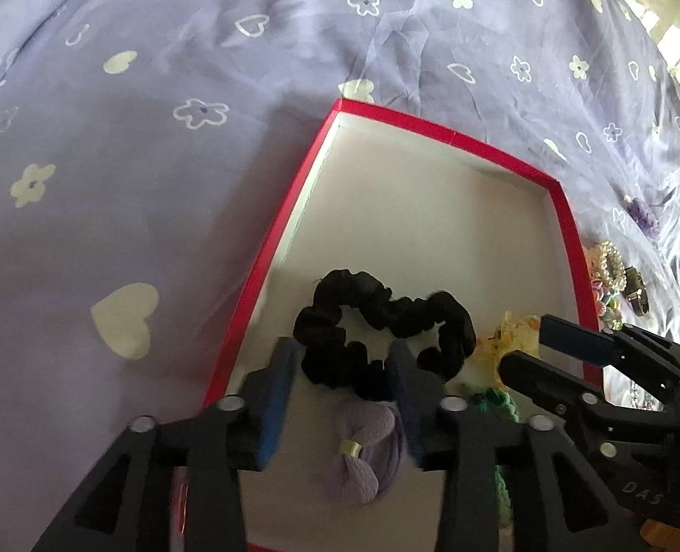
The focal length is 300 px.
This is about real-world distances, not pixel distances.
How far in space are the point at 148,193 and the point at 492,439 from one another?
195 millimetres

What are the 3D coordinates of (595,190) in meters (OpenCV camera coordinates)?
(0.326, -0.107, 0.274)

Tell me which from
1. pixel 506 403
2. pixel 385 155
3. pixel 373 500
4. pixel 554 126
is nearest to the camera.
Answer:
pixel 373 500

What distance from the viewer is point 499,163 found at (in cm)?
22.4

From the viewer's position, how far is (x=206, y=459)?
0.190 feet

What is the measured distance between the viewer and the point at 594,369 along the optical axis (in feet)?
0.448

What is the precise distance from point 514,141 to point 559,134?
0.140 m

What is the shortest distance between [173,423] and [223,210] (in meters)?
0.117

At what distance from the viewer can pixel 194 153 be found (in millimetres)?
166

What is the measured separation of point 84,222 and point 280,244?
122 mm

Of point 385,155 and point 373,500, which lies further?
point 385,155

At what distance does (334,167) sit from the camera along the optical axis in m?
0.199

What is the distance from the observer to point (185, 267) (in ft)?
0.450

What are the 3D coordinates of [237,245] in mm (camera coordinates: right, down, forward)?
(-53, -16, 149)

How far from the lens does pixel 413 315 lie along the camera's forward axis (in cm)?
14.4

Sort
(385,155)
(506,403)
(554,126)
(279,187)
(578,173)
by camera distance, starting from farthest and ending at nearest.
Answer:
(554,126), (578,173), (385,155), (279,187), (506,403)

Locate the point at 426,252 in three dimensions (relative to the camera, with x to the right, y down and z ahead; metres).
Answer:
(0.052, -0.014, 0.181)

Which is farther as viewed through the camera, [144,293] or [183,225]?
[183,225]

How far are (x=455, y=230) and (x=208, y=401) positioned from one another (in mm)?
176

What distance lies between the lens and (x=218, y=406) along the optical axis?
0.078 metres

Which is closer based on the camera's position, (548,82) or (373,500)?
(373,500)

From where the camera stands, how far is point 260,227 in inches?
6.19

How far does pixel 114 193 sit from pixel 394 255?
0.571ft
